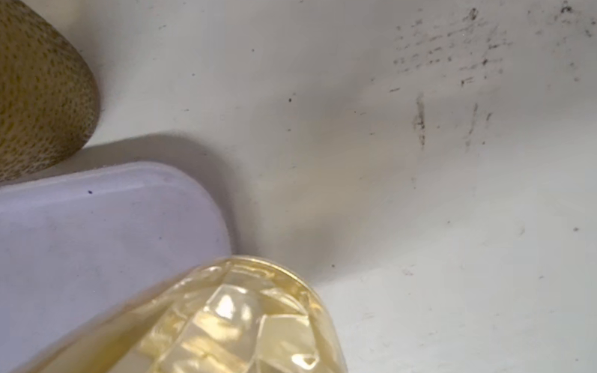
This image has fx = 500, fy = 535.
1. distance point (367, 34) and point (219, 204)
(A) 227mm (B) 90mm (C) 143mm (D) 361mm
(B) 90mm
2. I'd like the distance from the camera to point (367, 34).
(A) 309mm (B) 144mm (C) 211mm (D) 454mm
(C) 211mm
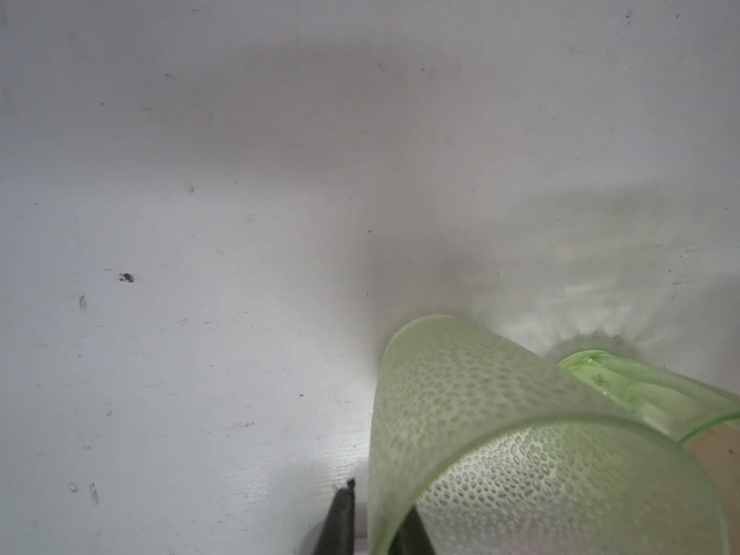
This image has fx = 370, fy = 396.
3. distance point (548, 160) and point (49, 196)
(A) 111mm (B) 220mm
(B) 220mm
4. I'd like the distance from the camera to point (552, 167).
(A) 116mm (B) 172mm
(B) 172mm
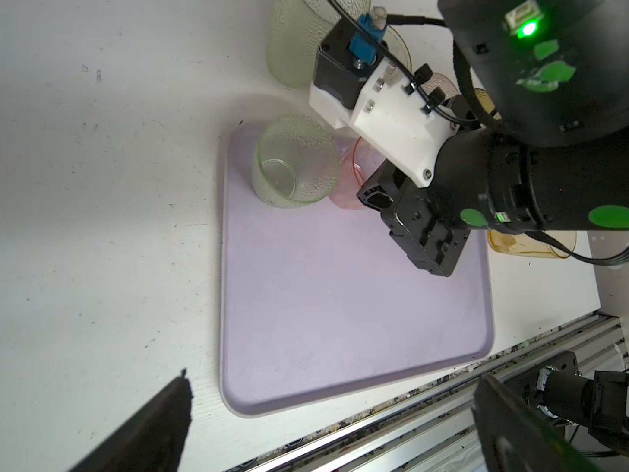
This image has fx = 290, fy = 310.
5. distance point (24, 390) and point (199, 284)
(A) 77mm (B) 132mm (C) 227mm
(B) 132mm
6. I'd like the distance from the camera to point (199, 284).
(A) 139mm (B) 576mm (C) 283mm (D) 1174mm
(C) 283mm
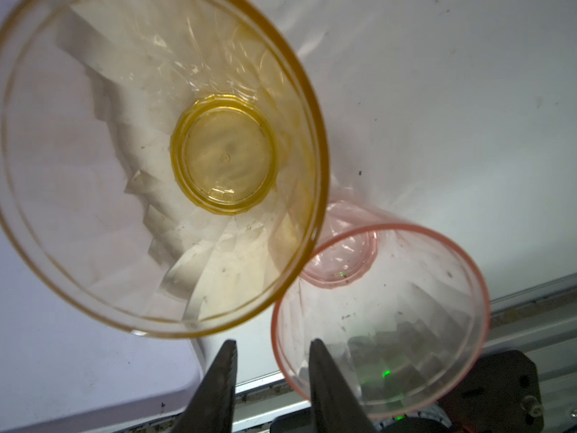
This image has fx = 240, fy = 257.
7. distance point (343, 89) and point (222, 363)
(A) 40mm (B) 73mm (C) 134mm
(C) 134mm
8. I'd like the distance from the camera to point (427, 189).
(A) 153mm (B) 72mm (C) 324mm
(A) 153mm
